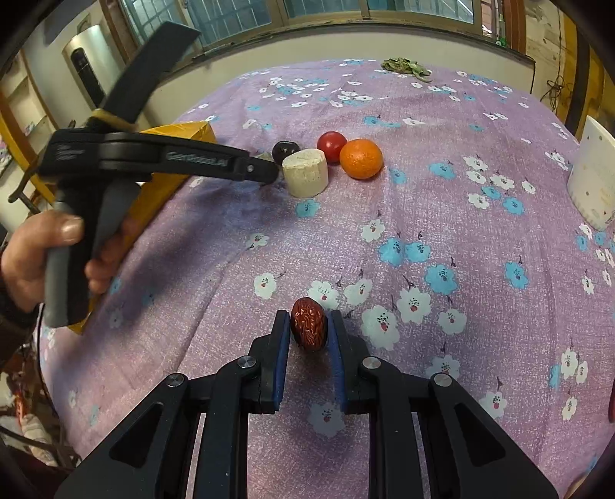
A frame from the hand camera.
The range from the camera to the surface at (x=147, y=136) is 8.1 cm.
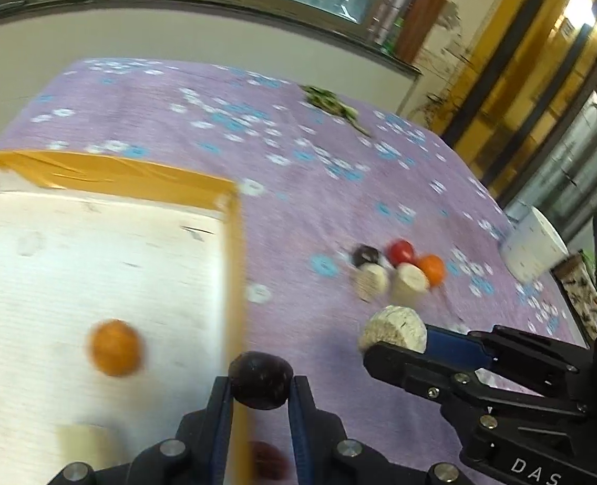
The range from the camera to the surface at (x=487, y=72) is 120.8 cm.
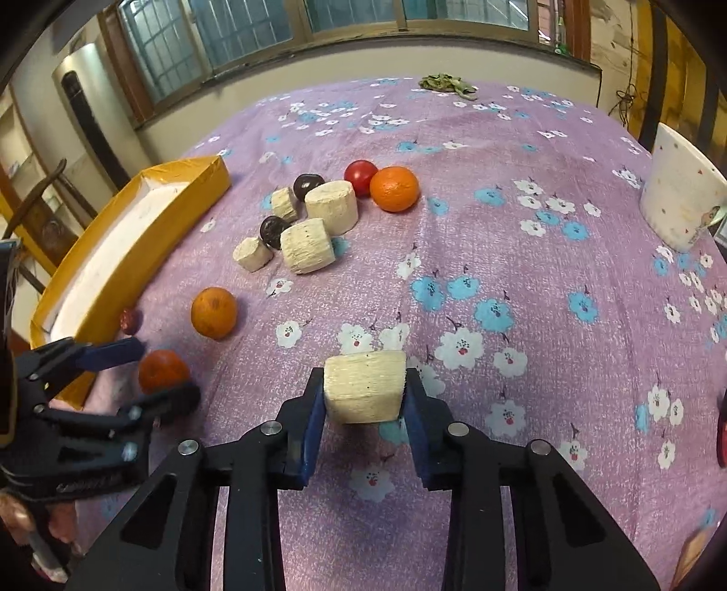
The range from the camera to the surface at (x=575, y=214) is 17.3 cm.
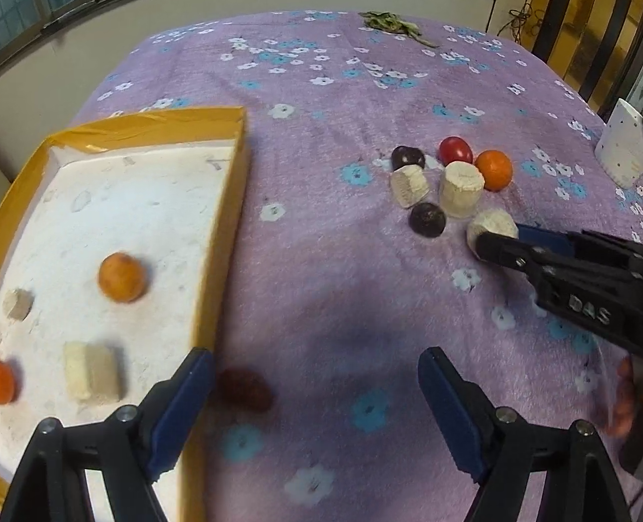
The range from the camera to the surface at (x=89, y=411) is 13.0 cm.
